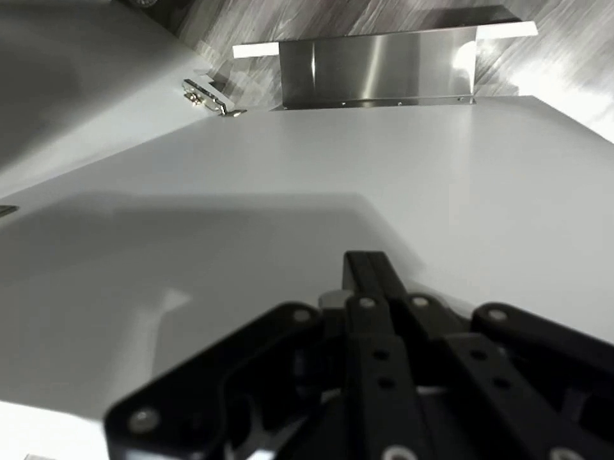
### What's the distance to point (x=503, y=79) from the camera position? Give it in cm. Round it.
Approx. 80 cm

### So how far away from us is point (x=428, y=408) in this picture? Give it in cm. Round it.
Approx. 9 cm

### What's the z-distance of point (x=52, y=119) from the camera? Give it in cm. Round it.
Approx. 44 cm

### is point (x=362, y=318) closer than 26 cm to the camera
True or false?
True

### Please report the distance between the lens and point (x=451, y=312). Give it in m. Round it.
Approx. 0.13 m

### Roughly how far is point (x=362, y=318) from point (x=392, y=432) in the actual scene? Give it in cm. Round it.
Approx. 5 cm

